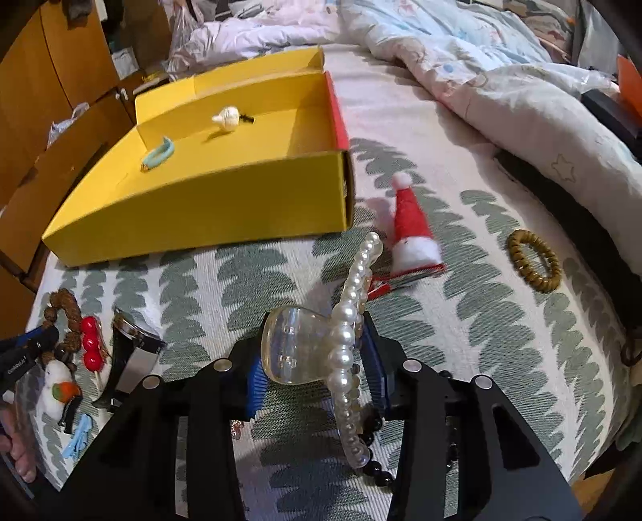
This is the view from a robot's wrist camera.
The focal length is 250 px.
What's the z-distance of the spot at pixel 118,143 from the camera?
26.1 centimetres.
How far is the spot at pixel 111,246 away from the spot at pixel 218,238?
10.9 centimetres.
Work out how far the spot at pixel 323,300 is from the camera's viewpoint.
13.8 centimetres.
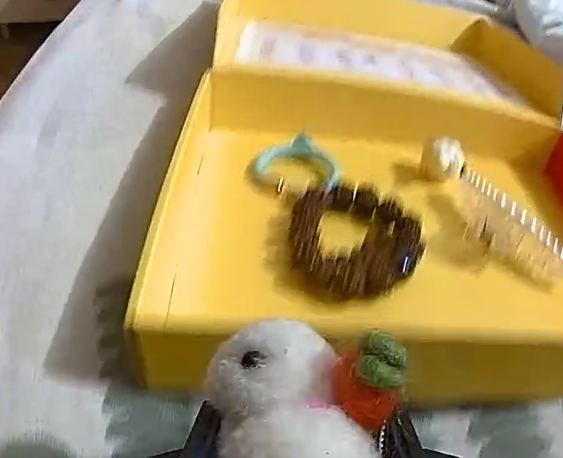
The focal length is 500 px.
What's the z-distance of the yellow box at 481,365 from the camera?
22.1 centimetres.
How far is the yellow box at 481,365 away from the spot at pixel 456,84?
31.0 centimetres.
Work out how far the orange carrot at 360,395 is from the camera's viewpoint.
9.4 centimetres.
